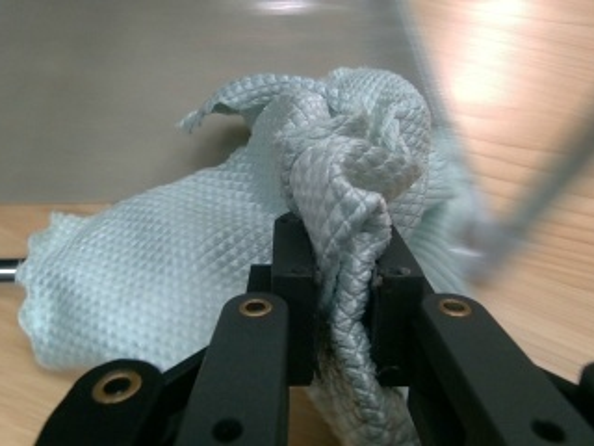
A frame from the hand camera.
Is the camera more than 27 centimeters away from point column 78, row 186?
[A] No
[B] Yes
[A]
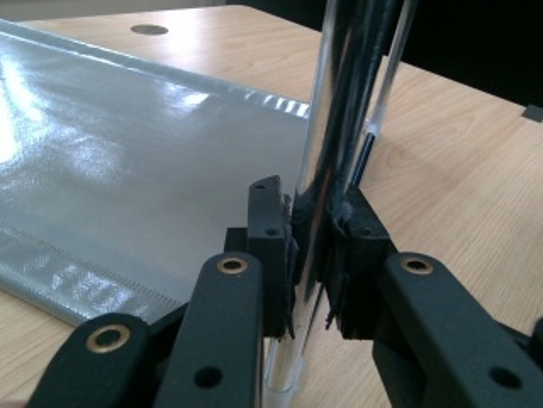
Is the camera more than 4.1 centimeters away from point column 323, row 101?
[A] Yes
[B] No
[A]
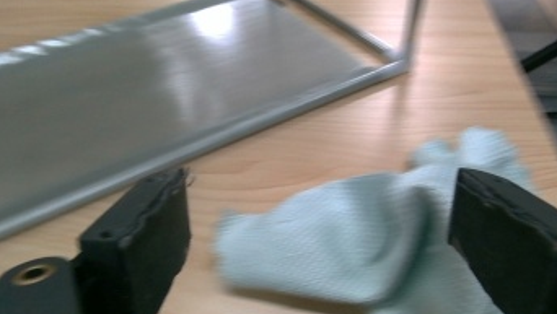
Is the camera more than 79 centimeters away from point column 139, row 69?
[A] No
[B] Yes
[A]
